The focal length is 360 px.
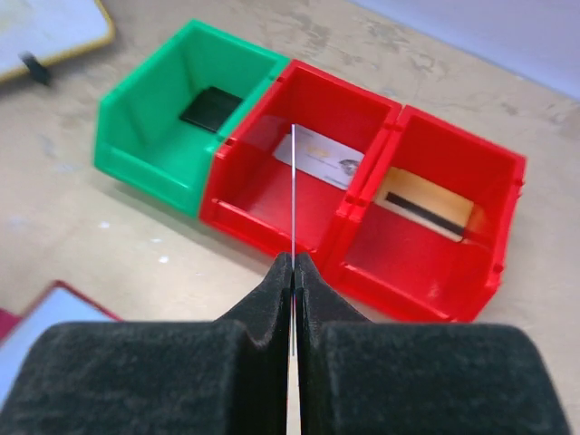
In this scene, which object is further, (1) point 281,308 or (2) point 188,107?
(2) point 188,107

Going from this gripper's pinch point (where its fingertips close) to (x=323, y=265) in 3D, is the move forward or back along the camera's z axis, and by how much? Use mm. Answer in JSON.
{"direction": "forward", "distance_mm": 145}

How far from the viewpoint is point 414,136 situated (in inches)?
13.61

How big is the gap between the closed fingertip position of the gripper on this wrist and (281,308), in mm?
62

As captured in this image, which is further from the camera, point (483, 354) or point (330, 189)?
point (330, 189)

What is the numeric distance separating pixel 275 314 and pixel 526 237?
37.4 centimetres

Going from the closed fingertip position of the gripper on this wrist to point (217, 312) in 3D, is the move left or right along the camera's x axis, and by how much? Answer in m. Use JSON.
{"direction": "left", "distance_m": 0.068}

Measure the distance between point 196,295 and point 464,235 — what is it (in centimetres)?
26.1

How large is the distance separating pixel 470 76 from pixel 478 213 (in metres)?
0.242

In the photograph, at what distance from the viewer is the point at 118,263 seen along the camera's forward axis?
1.070 feet

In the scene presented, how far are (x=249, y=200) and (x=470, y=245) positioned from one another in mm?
212

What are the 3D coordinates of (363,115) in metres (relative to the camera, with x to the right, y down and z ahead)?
(0.068, -0.107, 0.357)

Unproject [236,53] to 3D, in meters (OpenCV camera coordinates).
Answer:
(-0.062, -0.176, 0.371)

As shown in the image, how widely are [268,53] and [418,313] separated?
0.933 feet

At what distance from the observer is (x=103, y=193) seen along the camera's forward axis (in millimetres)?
359

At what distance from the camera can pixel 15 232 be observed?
1.094ft

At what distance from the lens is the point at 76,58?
446 millimetres

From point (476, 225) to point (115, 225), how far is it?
1.126 ft

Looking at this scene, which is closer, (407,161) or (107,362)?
(107,362)

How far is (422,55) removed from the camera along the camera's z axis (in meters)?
0.492

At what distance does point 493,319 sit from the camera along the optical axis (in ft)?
1.065

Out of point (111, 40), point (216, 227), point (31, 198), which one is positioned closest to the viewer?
point (216, 227)

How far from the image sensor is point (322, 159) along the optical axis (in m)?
0.390

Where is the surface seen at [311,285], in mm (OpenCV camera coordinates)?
(4, 19, 105)

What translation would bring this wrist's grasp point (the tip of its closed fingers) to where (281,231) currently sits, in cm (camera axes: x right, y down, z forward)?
(-1.1, -0.8, 15.1)

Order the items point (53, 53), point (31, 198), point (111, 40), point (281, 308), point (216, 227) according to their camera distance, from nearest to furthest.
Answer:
point (281, 308) < point (216, 227) < point (31, 198) < point (53, 53) < point (111, 40)

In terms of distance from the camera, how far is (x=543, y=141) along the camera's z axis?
0.431 metres
